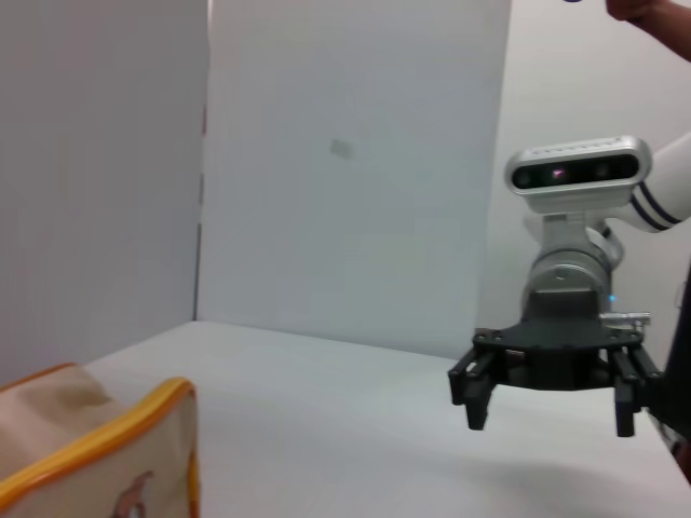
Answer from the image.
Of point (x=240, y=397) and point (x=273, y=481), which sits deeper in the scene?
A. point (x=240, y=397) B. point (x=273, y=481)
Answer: A.
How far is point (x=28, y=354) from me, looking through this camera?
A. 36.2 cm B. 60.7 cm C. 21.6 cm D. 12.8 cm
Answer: B.
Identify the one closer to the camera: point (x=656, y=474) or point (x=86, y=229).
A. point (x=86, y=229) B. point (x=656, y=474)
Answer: B.
